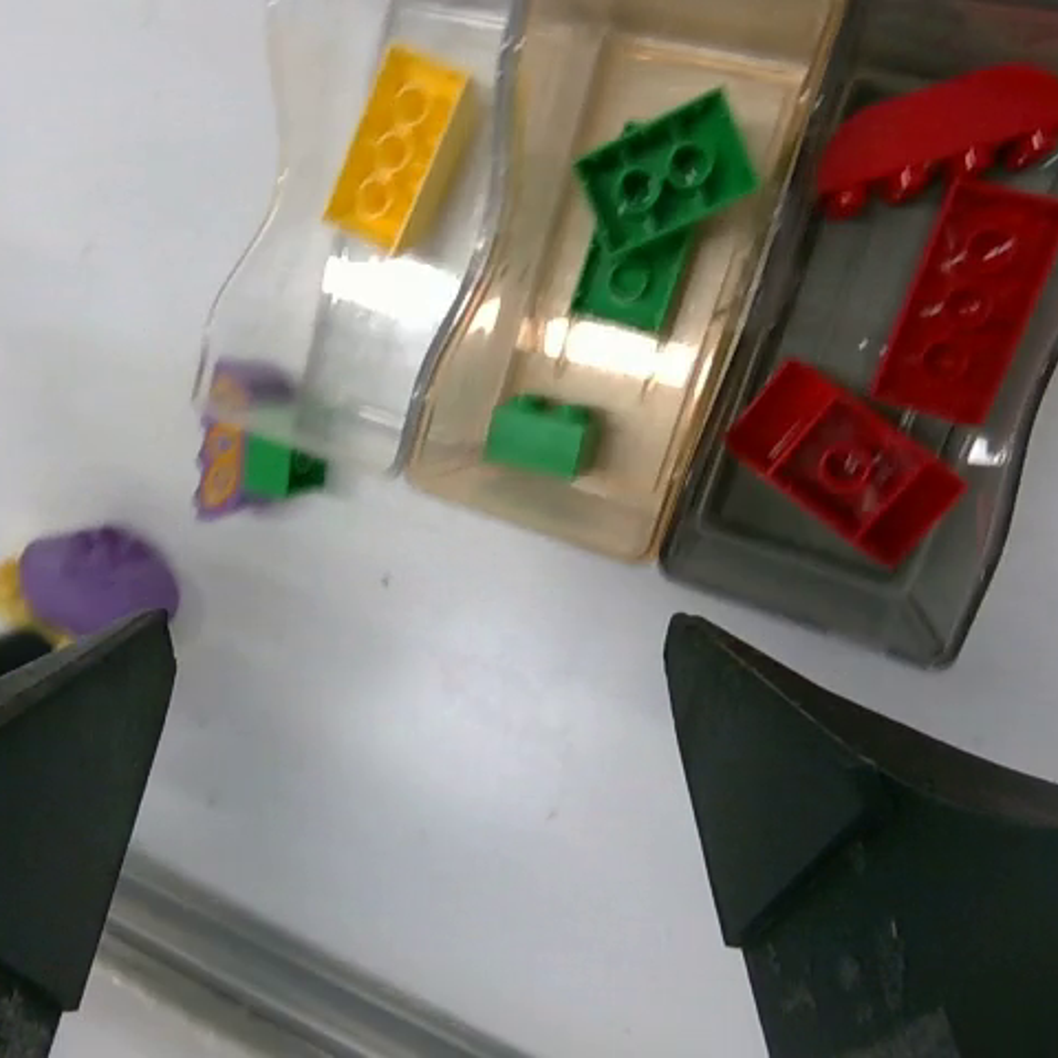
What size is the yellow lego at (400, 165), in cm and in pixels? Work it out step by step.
Real size ≈ 6.2 cm
Opposite edges: (371, 242), (439, 63)
Size in the image = √((439 - 371)² + (242 - 63)²) = 191 px
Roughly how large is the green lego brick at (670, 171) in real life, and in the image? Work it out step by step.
Real size ≈ 4.6 cm
Opposite edges: (591, 206), (741, 141)
Size in the image = √((741 - 591)² + (206 - 141)²) = 163 px
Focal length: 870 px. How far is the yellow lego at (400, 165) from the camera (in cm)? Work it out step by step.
Distance = focal length · real size / size in the image = 870 · 6.2 / 191 = 28.2 cm
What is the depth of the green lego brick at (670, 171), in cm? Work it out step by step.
Distance = focal length · real size / size in the image = 870 · 4.6 / 163 = 24.6 cm
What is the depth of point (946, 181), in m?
0.242
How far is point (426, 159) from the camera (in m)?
0.292
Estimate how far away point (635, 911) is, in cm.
33.2
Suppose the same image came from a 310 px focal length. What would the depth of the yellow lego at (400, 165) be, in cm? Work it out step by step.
Distance = focal length · real size / size in the image = 310 · 6.2 / 191 = 10.1 cm
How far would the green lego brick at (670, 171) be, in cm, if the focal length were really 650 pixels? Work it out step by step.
Distance = focal length · real size / size in the image = 650 · 4.6 / 163 = 18.3 cm
